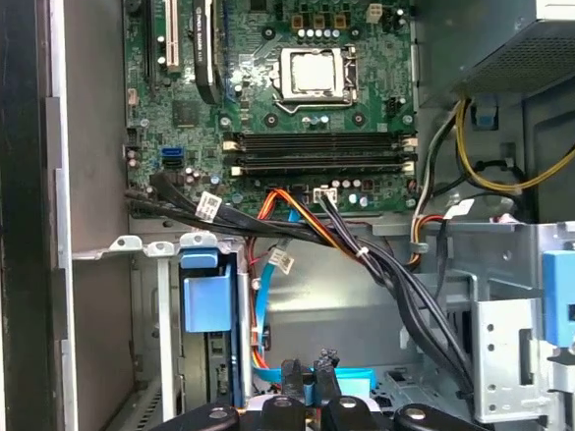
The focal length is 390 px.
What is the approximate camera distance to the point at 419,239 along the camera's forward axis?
32.1 cm

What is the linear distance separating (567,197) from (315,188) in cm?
20.3

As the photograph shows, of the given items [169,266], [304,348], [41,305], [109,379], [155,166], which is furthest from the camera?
[304,348]

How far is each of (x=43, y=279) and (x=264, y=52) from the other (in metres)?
0.25

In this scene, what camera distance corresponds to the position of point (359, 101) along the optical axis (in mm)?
339

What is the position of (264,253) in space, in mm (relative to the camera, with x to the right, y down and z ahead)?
(-17, 29, 295)

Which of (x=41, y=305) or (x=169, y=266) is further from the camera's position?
(x=169, y=266)

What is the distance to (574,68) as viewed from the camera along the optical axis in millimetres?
272

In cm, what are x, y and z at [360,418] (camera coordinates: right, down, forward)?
(1.9, 5.4, 10.2)

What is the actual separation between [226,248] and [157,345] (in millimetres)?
186

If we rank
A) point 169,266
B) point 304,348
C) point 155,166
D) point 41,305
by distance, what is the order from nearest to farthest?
point 41,305 → point 169,266 → point 155,166 → point 304,348

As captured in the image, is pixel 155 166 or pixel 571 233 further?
pixel 155 166

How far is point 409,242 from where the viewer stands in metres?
0.35

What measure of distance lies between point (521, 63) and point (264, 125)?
0.19 metres

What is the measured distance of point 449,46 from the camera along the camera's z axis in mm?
295

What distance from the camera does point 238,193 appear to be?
1.067 ft

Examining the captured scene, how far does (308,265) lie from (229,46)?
202 mm

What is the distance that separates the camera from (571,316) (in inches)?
7.37

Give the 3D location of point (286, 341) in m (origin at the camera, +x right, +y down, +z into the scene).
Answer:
(-0.001, 0.113, 0.347)

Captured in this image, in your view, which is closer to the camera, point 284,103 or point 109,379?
point 109,379

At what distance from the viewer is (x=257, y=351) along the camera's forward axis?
257mm

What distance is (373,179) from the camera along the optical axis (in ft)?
1.11

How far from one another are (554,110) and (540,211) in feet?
0.28
